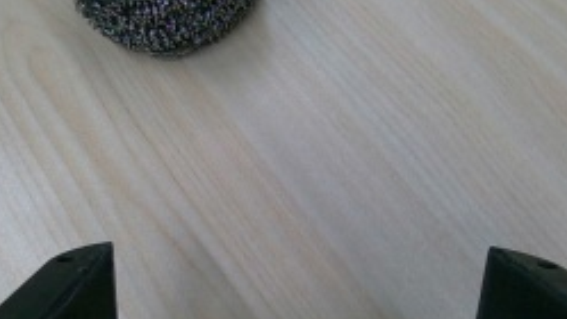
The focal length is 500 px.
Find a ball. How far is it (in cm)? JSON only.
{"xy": [158, 1], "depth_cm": 12.4}
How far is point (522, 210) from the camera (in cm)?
13.5
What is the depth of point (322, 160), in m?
0.142
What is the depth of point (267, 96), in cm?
14.7
